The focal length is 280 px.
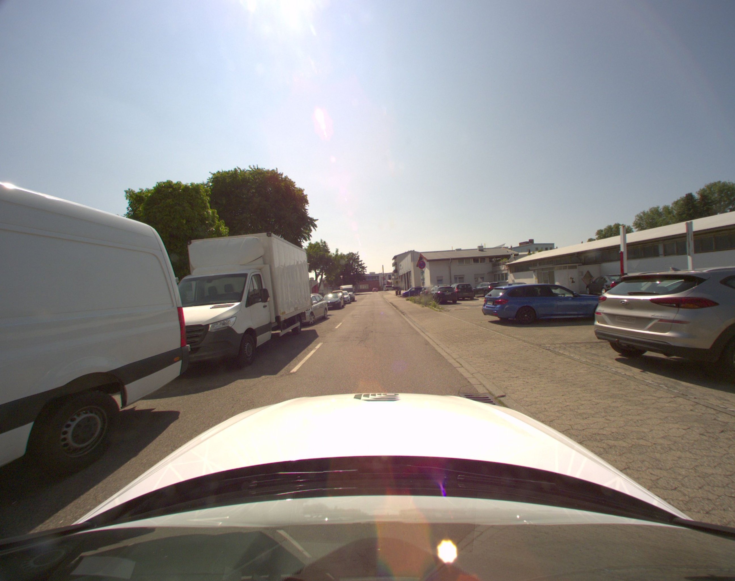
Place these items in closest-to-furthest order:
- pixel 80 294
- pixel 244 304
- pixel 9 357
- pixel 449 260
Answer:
pixel 9 357 → pixel 80 294 → pixel 244 304 → pixel 449 260

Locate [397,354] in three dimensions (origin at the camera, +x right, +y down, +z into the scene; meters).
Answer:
(0.59, 1.52, 6.49)

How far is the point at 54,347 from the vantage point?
241 cm

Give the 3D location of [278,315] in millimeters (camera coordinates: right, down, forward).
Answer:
(-2659, 752, 7743)

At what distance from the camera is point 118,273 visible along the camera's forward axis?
316 cm

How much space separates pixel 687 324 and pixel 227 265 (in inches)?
334

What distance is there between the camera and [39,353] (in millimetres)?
2298

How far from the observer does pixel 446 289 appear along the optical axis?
71.2ft

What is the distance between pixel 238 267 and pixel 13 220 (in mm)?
4586

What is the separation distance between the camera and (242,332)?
5820mm

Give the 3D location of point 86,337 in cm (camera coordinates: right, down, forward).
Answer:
(-279, 46, 267)

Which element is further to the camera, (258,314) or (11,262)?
(258,314)

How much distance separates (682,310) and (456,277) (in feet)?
145

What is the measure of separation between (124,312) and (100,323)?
334 millimetres

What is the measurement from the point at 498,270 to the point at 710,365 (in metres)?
39.4

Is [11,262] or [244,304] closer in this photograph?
[11,262]

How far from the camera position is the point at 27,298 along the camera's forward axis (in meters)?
2.30

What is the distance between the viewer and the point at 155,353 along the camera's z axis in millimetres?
3490

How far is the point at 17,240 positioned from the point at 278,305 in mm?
5517

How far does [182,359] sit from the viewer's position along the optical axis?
3.80m

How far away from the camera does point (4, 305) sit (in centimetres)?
215

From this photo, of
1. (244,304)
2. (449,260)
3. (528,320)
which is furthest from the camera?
(449,260)

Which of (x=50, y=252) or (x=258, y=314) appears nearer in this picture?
(x=50, y=252)
